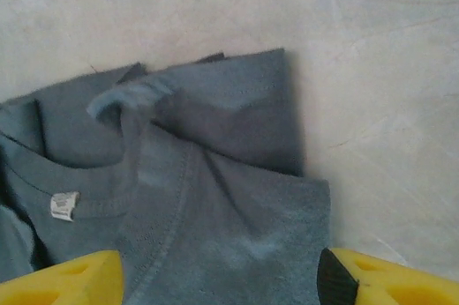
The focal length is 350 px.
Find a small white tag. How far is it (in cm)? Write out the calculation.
Position in the image: (63, 202)
Endpoints: (59, 218), (66, 193)
Size in pixels = √((66 − 59)² + (218 − 193)²) = 26 px
True size ≈ 1.7 cm
Distance = focal length × true size / size in pixels = 350 × 1.7 / 26 = 22.9 cm
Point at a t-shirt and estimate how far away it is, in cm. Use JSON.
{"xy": [180, 156], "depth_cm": 17.0}
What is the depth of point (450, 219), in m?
0.131
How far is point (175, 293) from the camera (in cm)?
16.7
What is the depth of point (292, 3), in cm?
15.6
